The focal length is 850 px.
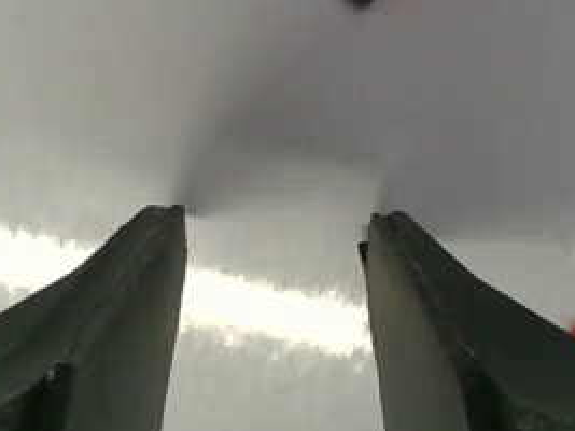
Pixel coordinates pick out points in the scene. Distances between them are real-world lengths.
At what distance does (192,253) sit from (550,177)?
66 millimetres

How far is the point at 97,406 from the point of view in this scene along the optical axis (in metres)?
0.086

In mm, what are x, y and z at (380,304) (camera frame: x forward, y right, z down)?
(139, 15, 14)

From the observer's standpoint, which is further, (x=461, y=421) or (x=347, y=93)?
(x=347, y=93)

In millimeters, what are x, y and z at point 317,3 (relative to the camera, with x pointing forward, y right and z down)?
(135, 5, -35)

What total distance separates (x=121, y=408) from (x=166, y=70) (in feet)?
0.213

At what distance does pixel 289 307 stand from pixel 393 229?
39 mm

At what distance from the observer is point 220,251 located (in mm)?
159

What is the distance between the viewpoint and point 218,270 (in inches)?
6.36

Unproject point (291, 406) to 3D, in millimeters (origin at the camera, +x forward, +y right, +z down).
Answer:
(174, 1, 38)

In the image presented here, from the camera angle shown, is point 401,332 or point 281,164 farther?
point 281,164

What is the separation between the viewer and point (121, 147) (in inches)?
5.96

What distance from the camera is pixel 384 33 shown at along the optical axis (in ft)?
0.448

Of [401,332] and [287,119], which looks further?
[287,119]

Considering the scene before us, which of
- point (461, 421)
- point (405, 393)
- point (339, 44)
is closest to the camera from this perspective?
point (461, 421)

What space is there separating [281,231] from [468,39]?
0.048 meters

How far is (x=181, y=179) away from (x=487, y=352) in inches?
3.21

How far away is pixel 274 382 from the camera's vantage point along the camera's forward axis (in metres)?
0.172

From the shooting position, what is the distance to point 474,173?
14.7cm

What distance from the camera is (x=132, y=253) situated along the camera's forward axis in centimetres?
11.6

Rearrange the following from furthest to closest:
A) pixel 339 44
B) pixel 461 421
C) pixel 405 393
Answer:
pixel 339 44
pixel 405 393
pixel 461 421

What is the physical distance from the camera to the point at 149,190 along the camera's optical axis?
0.155 metres
